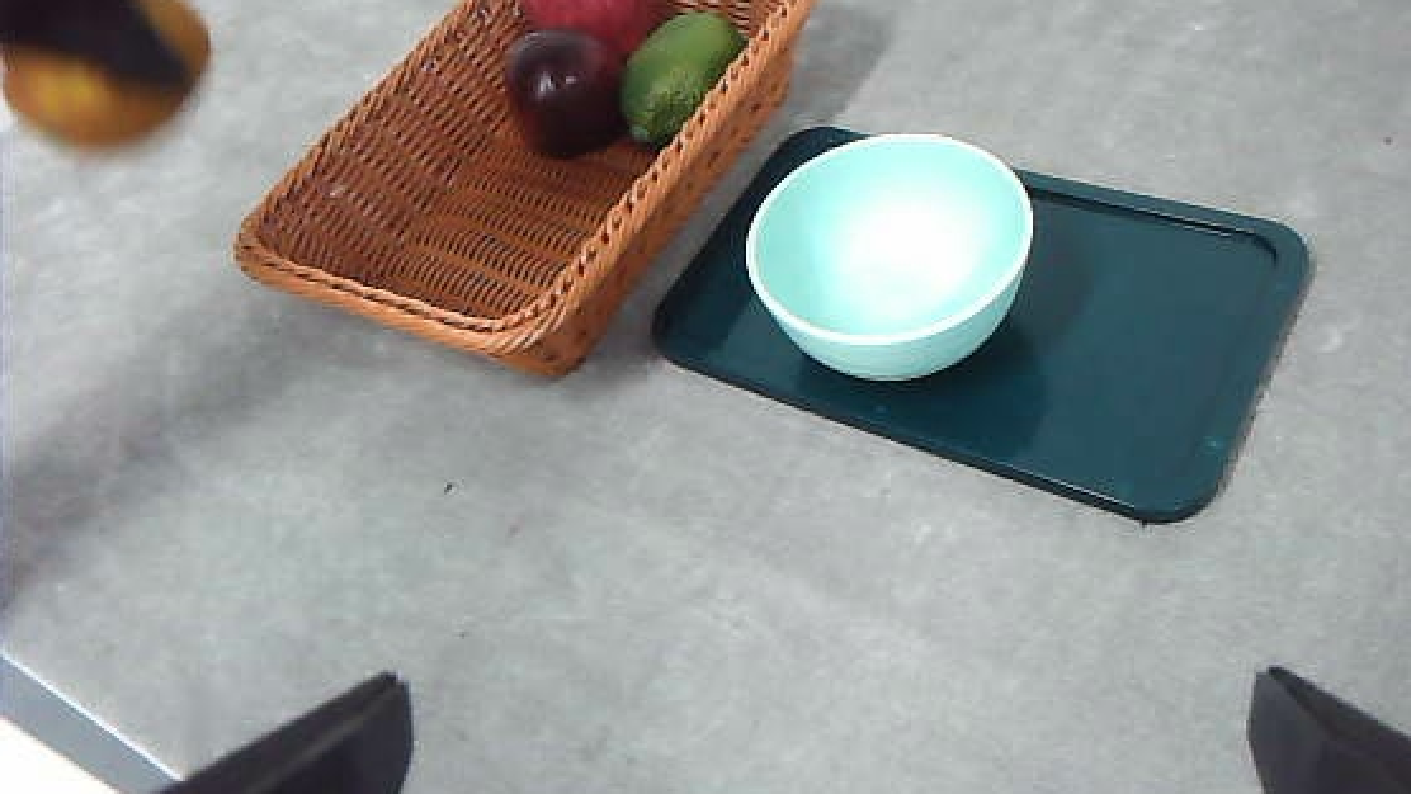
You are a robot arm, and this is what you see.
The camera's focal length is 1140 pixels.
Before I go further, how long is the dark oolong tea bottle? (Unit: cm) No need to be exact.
Not in the image
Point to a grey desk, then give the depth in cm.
[836, 665], 43 centimetres
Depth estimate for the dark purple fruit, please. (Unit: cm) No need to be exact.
57 centimetres
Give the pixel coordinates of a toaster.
Can't see any toaster
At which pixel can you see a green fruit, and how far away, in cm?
[678, 69], 56 centimetres
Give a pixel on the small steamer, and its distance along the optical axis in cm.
Can't see any small steamer
